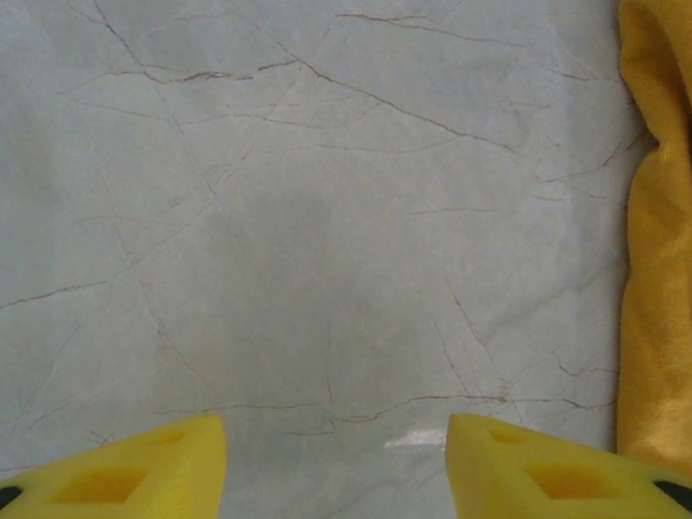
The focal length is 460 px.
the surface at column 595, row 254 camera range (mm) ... 127
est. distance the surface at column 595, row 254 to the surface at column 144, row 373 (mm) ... 122
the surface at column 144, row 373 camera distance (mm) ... 108
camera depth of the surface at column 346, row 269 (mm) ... 115
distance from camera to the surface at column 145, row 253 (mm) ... 107
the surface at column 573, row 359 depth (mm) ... 127
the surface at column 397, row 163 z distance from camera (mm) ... 116
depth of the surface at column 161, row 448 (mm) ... 74
